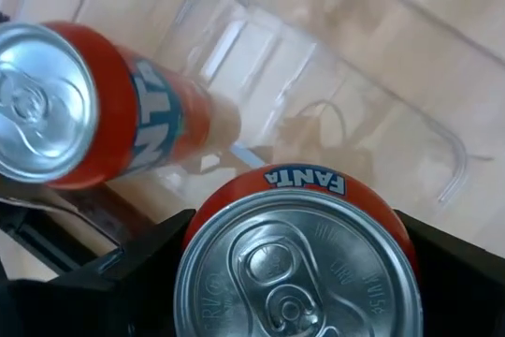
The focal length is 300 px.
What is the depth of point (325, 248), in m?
0.066
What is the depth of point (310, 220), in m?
0.066
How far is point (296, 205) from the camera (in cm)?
6.6
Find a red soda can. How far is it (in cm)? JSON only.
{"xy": [86, 117], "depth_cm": 10.3}
